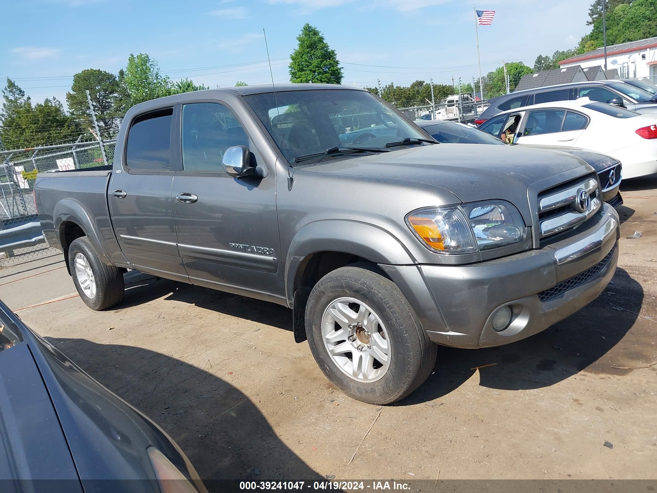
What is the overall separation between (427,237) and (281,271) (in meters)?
1.14

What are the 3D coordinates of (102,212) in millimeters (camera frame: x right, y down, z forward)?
(-2121, -315, 4836)

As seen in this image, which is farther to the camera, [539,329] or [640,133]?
[640,133]

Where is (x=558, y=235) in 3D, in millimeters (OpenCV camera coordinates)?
(1275, -62, 2859)

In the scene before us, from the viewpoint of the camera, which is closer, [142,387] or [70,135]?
[142,387]

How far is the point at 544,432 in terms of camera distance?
264 cm

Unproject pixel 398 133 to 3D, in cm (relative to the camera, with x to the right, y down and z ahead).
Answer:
(54, -88, 402)

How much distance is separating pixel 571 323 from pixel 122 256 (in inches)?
155

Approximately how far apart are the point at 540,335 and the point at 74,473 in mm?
3187

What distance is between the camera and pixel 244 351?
13.4ft

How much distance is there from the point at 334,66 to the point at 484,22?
37.8m

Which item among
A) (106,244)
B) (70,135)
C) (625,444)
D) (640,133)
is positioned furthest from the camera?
(70,135)

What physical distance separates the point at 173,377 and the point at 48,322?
2.52 metres

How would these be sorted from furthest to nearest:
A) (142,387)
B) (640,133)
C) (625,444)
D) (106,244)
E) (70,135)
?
(70,135) > (640,133) > (106,244) > (142,387) > (625,444)

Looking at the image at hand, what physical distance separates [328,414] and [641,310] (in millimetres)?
2553

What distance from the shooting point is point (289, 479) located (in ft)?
8.39

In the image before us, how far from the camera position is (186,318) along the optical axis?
5020mm

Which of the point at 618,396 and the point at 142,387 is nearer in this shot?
the point at 618,396

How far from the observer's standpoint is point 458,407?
2961 millimetres

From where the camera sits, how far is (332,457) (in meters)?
2.68

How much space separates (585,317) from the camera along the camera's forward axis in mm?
3893

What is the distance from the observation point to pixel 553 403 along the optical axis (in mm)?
2881

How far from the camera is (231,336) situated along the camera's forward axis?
14.5ft
